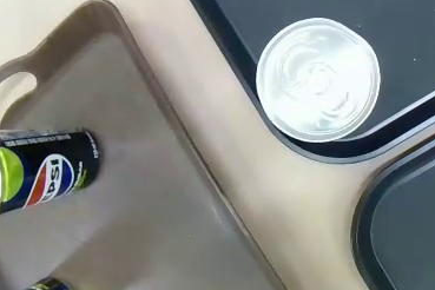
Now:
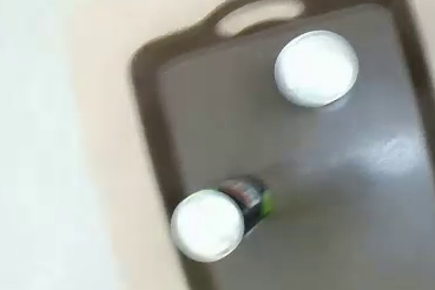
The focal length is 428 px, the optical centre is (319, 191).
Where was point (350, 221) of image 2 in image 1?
out of view
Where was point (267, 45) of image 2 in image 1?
[23, 128]
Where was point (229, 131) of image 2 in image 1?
[25, 230]
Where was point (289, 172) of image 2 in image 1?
[84, 259]
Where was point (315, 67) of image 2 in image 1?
out of view
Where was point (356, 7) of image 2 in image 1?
[85, 47]
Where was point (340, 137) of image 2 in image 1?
[113, 206]
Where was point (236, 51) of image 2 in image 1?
hidden
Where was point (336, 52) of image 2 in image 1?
out of view
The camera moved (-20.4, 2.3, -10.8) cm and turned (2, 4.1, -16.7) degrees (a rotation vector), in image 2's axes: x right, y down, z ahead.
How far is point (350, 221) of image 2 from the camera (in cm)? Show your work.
Same point in image 1: out of view, so can't triangulate
Estimated depth: about 42.1 cm
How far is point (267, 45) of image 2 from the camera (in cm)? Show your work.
Same point in image 1: (23, 128)
Lens distortion: too large to triangulate
Estimated depth: about 40.2 cm
